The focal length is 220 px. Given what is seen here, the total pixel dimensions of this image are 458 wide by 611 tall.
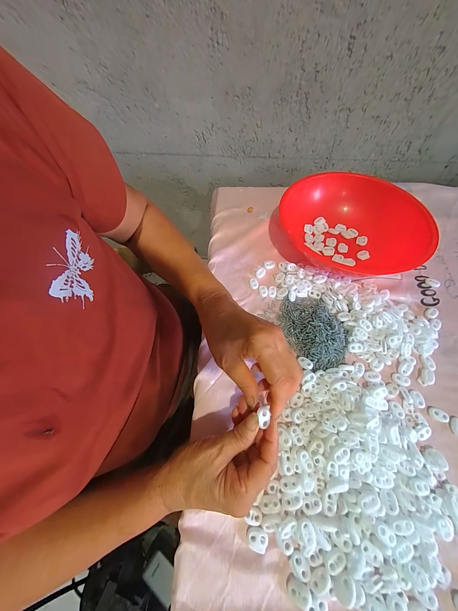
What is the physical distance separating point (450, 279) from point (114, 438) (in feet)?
1.930

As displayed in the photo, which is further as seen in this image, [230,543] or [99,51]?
[99,51]

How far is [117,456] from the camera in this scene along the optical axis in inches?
10.17

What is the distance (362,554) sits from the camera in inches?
8.42

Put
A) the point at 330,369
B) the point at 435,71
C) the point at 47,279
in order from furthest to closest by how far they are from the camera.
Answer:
the point at 435,71, the point at 330,369, the point at 47,279

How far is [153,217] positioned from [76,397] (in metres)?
0.244

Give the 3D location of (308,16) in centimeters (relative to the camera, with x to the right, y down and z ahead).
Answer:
(16.7, -60.8, 45.2)

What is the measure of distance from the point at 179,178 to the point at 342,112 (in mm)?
522

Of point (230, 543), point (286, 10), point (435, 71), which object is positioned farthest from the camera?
point (435, 71)

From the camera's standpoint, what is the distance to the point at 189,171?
0.740 m

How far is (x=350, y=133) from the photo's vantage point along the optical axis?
62.0 centimetres

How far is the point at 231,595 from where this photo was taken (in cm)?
21.0

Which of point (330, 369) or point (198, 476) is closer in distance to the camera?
point (198, 476)

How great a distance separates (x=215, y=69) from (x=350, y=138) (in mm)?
414

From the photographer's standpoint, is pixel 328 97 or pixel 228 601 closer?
pixel 228 601

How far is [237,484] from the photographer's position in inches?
7.91

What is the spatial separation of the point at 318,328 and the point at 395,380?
126 millimetres

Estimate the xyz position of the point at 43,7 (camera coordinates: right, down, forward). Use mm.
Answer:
(-393, -630, 455)

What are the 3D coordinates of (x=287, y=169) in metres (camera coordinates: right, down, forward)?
(0.196, -0.456, 0.720)

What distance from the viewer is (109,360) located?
216mm

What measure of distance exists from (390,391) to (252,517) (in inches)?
9.30

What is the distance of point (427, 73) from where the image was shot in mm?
508

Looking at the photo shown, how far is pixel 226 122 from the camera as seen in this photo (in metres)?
0.615
